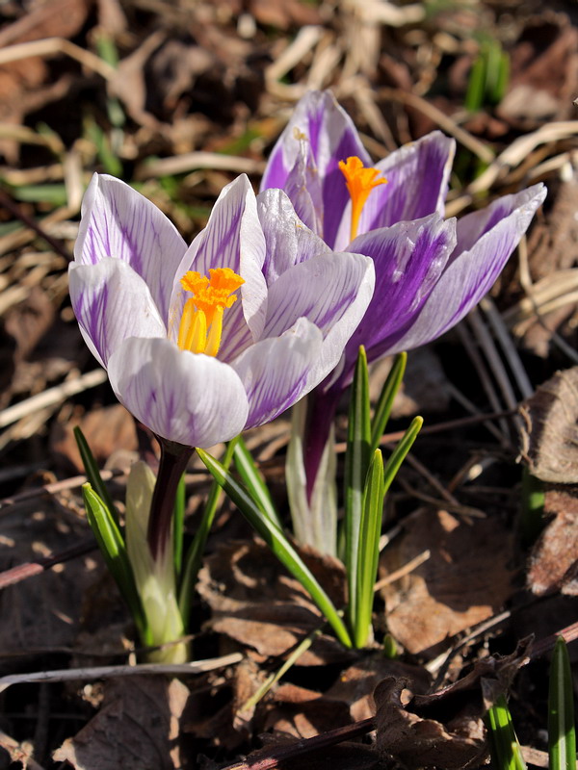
- Width across the second crocus bloom, please. Tell me briefly.
- Width-wise, the second crocus bloom comes in at 5.7 centimeters.
- 3 centimeters: is the purple striped petal at (232, 253) wider than that?
- No
- What would the narrow grass-like leaf at (355, 474) measure tip to tip? Answer in a sentence.
- Tip to tip, the narrow grass-like leaf at (355, 474) measures about 6.4 centimeters.
- How wide is the white sheath at stem base at (324, 488) where the fingers would close on it? Answer in a sentence.
- To grasp the white sheath at stem base at (324, 488), the gripper must open about 1.2 centimeters.
- Depth of the white sheath at stem base at (324, 488) from the viewer? Answer in a sentence.
- The white sheath at stem base at (324, 488) lies at roughly 29.0 centimeters from the camera.
